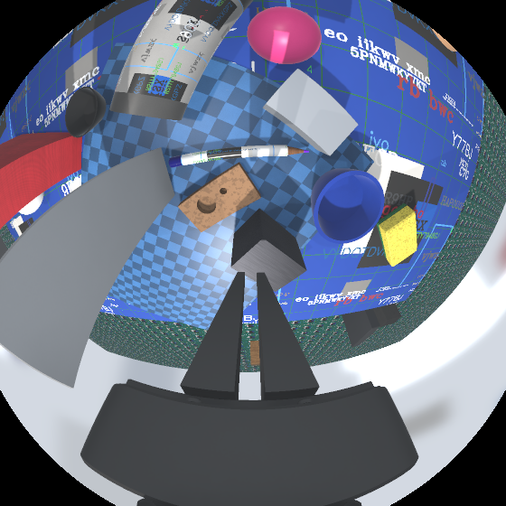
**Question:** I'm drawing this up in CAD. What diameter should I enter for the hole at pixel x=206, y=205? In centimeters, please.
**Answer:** 2.1

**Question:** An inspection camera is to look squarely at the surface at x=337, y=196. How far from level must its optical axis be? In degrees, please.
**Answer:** 90

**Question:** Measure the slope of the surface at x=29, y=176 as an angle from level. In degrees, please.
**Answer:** 90

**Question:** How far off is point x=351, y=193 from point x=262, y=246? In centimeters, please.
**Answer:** 12.2

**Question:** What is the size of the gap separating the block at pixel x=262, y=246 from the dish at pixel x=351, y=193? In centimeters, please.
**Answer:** 3.2

